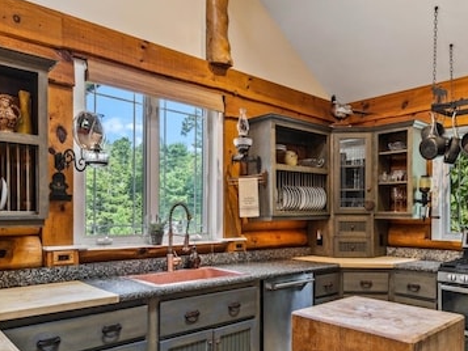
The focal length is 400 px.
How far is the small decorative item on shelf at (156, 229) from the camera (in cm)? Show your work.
Edges: (157, 217), (155, 245)
Physical size ≈ 21.2 cm
Size in pixels = √((157 - 155)² + (245 - 217)²) = 28 px
Distance = focal length · physical size / size in pixels = 400 · 21.2 / 28 = 302.9 cm
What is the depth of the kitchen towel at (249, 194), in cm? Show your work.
Edges: (248, 176), (249, 218)
Physical size ≈ 35.4 cm
Size in pixels = √((249 - 248)² + (218 - 176)²) = 42 px
Distance = focal length · physical size / size in pixels = 400 · 35.4 / 42 = 337.1 cm
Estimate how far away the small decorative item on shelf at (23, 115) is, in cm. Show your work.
Edges: (25, 90), (24, 133)
Physical size ≈ 23.5 cm
Size in pixels = √((25 - 24)² + (133 - 90)²) = 43 px
Distance = focal length · physical size / size in pixels = 400 · 23.5 / 43 = 218.6 cm
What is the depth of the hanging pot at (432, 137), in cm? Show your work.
Edges: (434, 114), (427, 160)
Physical size ≈ 37.5 cm
Size in pixels = √((434 - 427)² + (160 - 114)²) = 47 px
Distance = focal length · physical size / size in pixels = 400 · 37.5 / 47 = 319.1 cm
